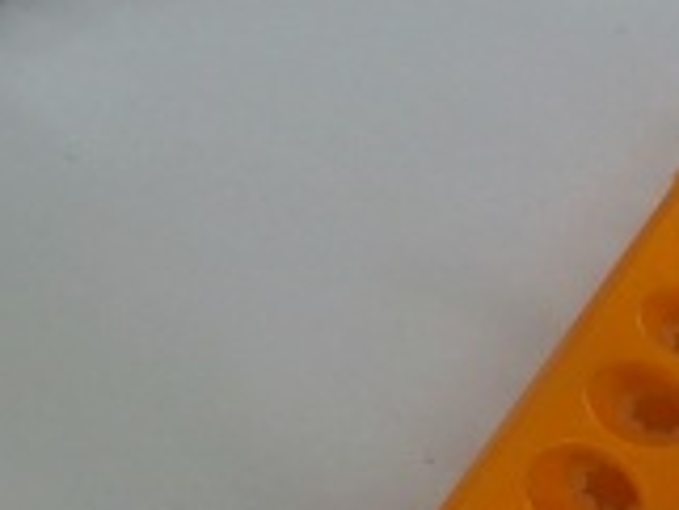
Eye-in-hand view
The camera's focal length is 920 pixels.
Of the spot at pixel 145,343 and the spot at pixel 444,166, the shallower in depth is the spot at pixel 145,343.
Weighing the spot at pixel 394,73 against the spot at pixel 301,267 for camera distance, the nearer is the spot at pixel 301,267.
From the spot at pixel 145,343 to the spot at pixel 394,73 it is 138 mm.
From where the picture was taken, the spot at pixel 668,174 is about 285 mm away.
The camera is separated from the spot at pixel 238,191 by 284 mm.
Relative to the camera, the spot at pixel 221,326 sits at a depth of 247 mm.
